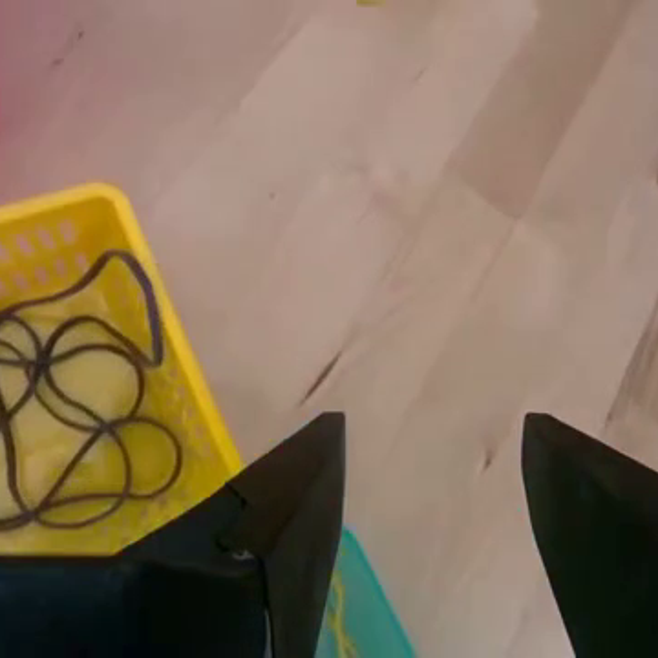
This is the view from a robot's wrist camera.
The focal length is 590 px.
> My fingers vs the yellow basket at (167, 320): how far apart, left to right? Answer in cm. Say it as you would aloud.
left: seven centimetres
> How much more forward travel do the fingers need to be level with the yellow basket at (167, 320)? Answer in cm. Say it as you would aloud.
eight centimetres
